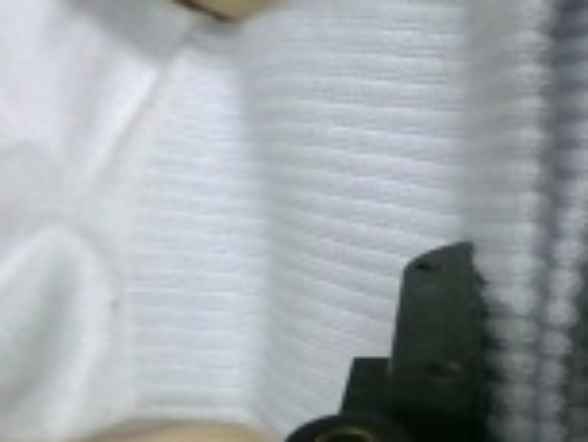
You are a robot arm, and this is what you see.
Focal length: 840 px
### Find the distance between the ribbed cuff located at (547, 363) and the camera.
approximately 0.089 metres

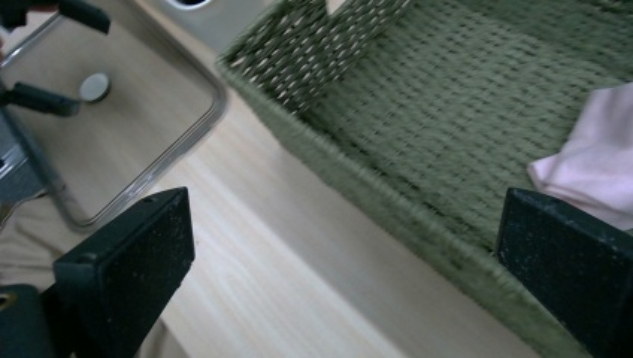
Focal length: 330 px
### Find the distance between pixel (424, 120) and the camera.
approximately 0.270 metres

